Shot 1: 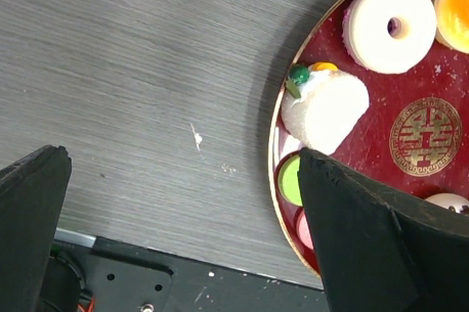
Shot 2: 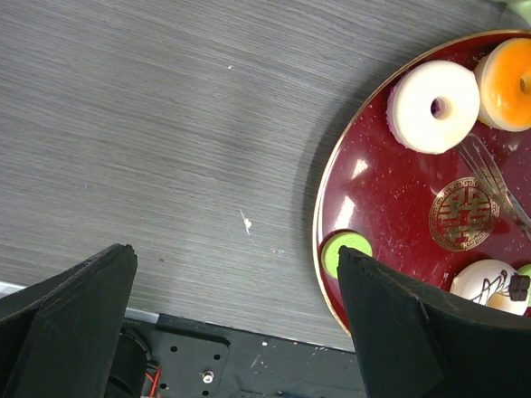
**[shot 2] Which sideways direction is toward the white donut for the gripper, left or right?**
right

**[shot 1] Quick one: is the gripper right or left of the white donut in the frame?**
left

